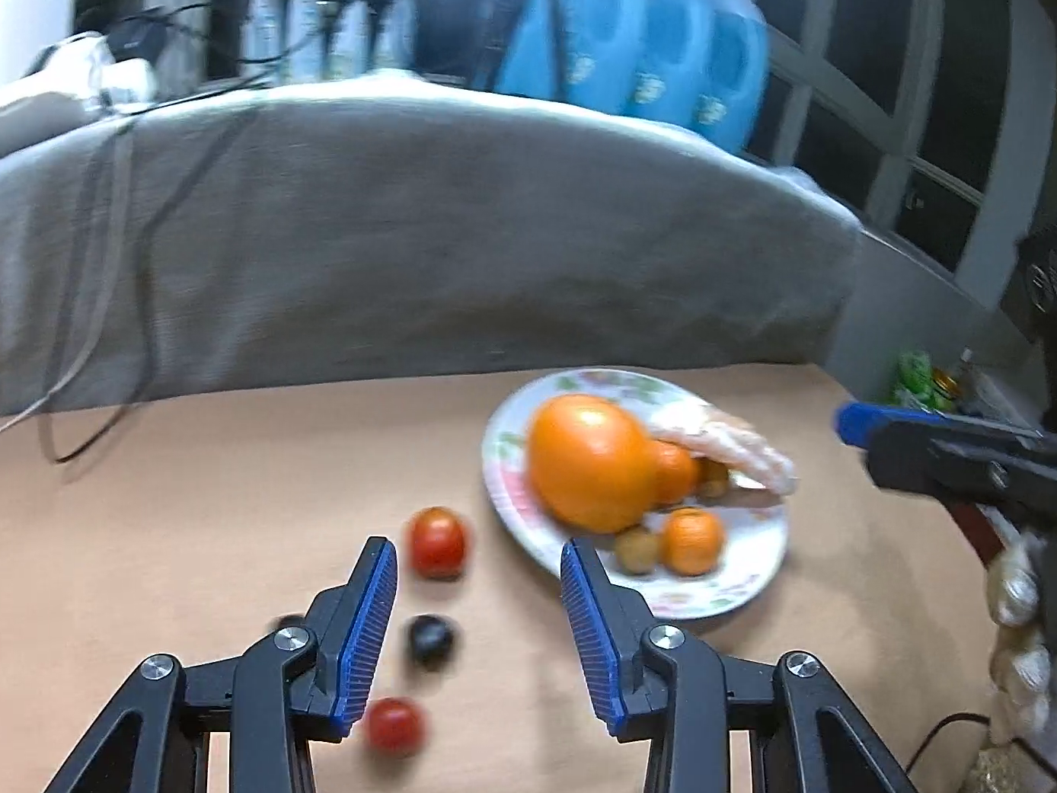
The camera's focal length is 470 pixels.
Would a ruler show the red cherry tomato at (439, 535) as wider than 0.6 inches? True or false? True
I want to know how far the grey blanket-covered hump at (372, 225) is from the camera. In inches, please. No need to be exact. About 9 inches
